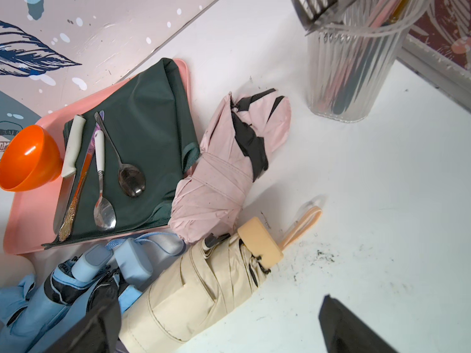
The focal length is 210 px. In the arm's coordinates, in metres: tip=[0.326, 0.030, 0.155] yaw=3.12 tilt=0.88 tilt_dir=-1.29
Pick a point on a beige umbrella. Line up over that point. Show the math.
Beige umbrella: at (215, 276)
Going straight down, the gripper lands at: (266, 290)
Error right in the image ~ -0.037 m
Error up in the image ~ 0.013 m
Image right, in the arm's axes = (cos(yaw), sin(yaw)) = (cos(3.12), sin(3.12)) = (-1.000, 0.022)
Image up, in the arm's axes = (-sin(yaw), cos(yaw)) = (-0.022, -1.000)
Move = error right * image right + error up * image up = -0.037 * (-1.000, 0.022) + 0.013 * (-0.022, -1.000) = (0.037, -0.014) m
Goal = tip + move = (0.326, 0.030) + (0.037, -0.014) = (0.363, 0.016) m
Distance to move = sqrt(0.037**2 + (-0.014)**2) = 0.040 m
Lined up to begin with (within 0.02 m)? 0.040 >= 0.02, so no
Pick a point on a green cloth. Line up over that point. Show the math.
Green cloth: at (148, 115)
Going straight down, the gripper lands at: (266, 290)
Error right in the image ~ -0.165 m
Error up in the image ~ 0.233 m
Image right, in the arm's axes = (cos(yaw), sin(yaw)) = (cos(3.12), sin(3.12)) = (-1.000, 0.022)
Image up, in the arm's axes = (-sin(yaw), cos(yaw)) = (-0.022, -1.000)
Move = error right * image right + error up * image up = -0.165 * (-1.000, 0.022) + 0.233 * (-0.022, -1.000) = (0.160, -0.237) m
Goal = tip + move = (0.326, 0.030) + (0.160, -0.237) = (0.486, -0.207) m
Distance to move = sqrt(0.160**2 + (-0.237)**2) = 0.286 m
Lined up to begin with (within 0.02 m)? 0.286 >= 0.02, so no
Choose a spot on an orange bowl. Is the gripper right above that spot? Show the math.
Orange bowl: at (40, 156)
Going straight down, the gripper lands at: (266, 290)
Error right in the image ~ -0.334 m
Error up in the image ~ 0.176 m
Image right, in the arm's axes = (cos(yaw), sin(yaw)) = (cos(3.12), sin(3.12)) = (-1.000, 0.022)
Image up, in the arm's axes = (-sin(yaw), cos(yaw)) = (-0.022, -1.000)
Move = error right * image right + error up * image up = -0.334 * (-1.000, 0.022) + 0.176 * (-0.022, -1.000) = (0.330, -0.183) m
Goal = tip + move = (0.326, 0.030) + (0.330, -0.183) = (0.656, -0.153) m
Distance to move = sqrt(0.330**2 + (-0.183)**2) = 0.377 m
Lined up (within 0.02 m)? 0.377 >= 0.02, so no
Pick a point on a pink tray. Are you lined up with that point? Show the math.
Pink tray: at (29, 232)
Going straight down, the gripper lands at: (266, 290)
Error right in the image ~ -0.411 m
Error up in the image ~ 0.076 m
Image right, in the arm's axes = (cos(yaw), sin(yaw)) = (cos(3.12), sin(3.12)) = (-1.000, 0.022)
Image up, in the arm's axes = (-sin(yaw), cos(yaw)) = (-0.022, -1.000)
Move = error right * image right + error up * image up = -0.411 * (-1.000, 0.022) + 0.076 * (-0.022, -1.000) = (0.409, -0.085) m
Goal = tip + move = (0.326, 0.030) + (0.409, -0.085) = (0.735, -0.055) m
Distance to move = sqrt(0.409**2 + (-0.085)**2) = 0.418 m
Lined up (within 0.02 m)? 0.418 >= 0.02, so no
